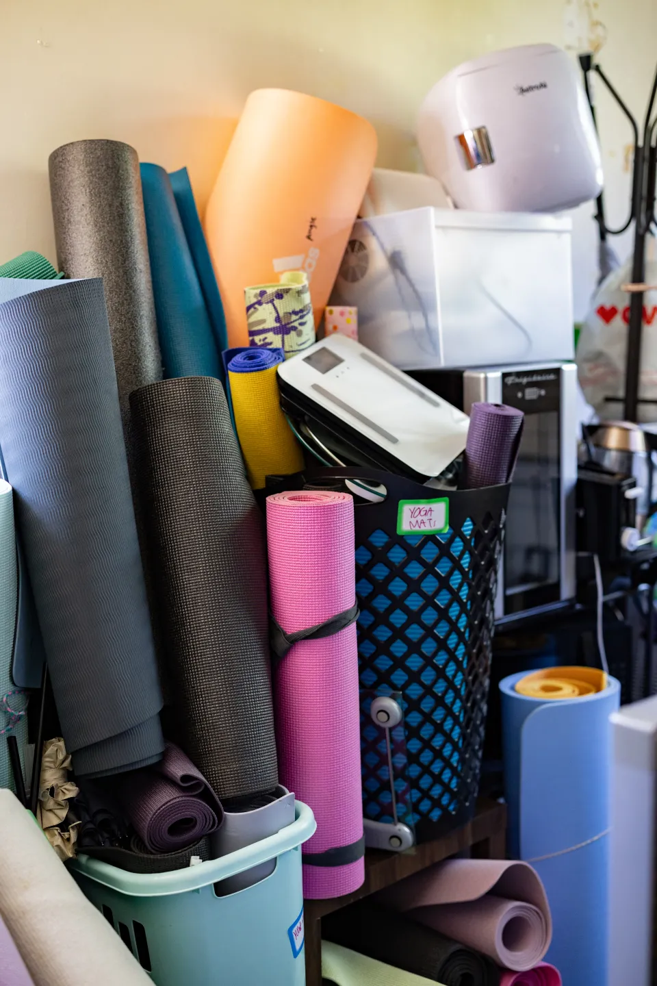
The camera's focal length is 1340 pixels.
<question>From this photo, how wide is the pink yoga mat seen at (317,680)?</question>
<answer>0.12 m</answer>
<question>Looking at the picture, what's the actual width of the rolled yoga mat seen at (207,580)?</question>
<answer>0.16 m</answer>
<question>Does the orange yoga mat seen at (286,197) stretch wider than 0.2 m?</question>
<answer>yes</answer>
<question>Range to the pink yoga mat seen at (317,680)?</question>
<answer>1.95 m</answer>
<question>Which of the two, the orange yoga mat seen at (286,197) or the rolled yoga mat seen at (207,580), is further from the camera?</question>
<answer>the orange yoga mat</answer>
